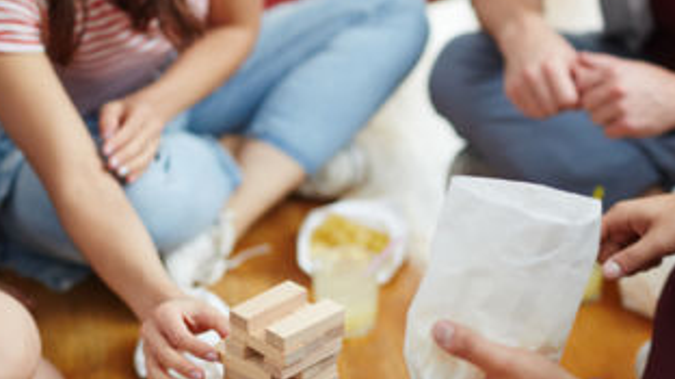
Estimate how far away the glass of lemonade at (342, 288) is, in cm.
168.0
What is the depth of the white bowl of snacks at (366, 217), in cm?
183.4
